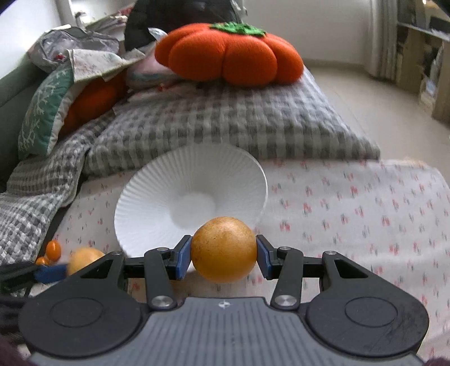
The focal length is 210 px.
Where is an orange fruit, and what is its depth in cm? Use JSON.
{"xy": [224, 249], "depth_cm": 12.3}
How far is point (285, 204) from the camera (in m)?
0.281
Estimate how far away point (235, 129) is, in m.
0.336
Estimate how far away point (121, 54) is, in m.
0.782
